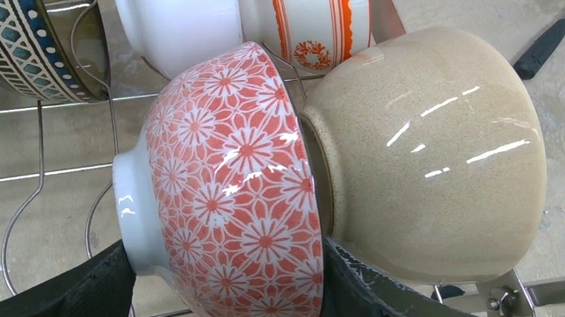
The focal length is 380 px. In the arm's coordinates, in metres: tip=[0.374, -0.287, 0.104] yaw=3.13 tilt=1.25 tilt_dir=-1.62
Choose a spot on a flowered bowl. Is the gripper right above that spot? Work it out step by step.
Flowered bowl: at (240, 183)
Where the gripper would land: (229, 242)
Error right in the picture ≈ 0.000 m
Error up in the picture ≈ 0.002 m
Picture right, in the arm's axes = (cos(yaw), sin(yaw)) = (cos(3.13), sin(3.13)) = (-1.000, 0.012)
Picture up, in the arm's axes = (-sin(yaw), cos(yaw)) = (-0.012, -1.000)
Move = error right × picture right + error up × picture up = 0.000 × (-1.000, 0.012) + 0.002 × (-0.012, -1.000) = (0.000, -0.002) m
New position = tip + move = (0.374, -0.287) + (0.000, -0.002) = (0.374, -0.289) m
Distance to move = √(0.000² + (-0.002)²) = 0.002 m
Lined up (within 0.02 m)? 0.002 < 0.02, so yes
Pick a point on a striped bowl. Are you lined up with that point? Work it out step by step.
Striped bowl: at (315, 4)
Where the gripper would land: (229, 242)
Error right in the picture ≈ 0.037 m
Error up in the picture ≈ 0.108 m
Picture right, in the arm's axes = (cos(yaw), sin(yaw)) = (cos(3.13), sin(3.13)) = (-1.000, 0.012)
Picture up, in the arm's axes = (-sin(yaw), cos(yaw)) = (-0.012, -1.000)
Move = error right × picture right + error up × picture up = 0.037 × (-1.000, 0.012) + 0.108 × (-0.012, -1.000) = (-0.038, -0.108) m
New position = tip + move = (0.374, -0.287) + (-0.038, -0.108) = (0.336, -0.395) m
Distance to move = √((-0.038)² + (-0.108)²) = 0.114 m
Lined up (within 0.02 m)? 0.114 ≥ 0.02, so no
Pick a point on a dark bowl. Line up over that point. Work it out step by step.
Dark bowl: at (2, 16)
Where the gripper would land: (229, 242)
Error right in the picture ≈ -0.090 m
Error up in the picture ≈ 0.076 m
Picture right, in the arm's axes = (cos(yaw), sin(yaw)) = (cos(3.13), sin(3.13)) = (-1.000, 0.012)
Picture up, in the arm's axes = (-sin(yaw), cos(yaw)) = (-0.012, -1.000)
Move = error right × picture right + error up × picture up = -0.090 × (-1.000, 0.012) + 0.076 × (-0.012, -1.000) = (0.089, -0.077) m
New position = tip + move = (0.374, -0.287) + (0.089, -0.077) = (0.463, -0.364) m
Distance to move = √(0.089² + (-0.077)²) = 0.118 m
Lined up to begin with (within 0.02 m)? 0.118 ≥ 0.02, so no
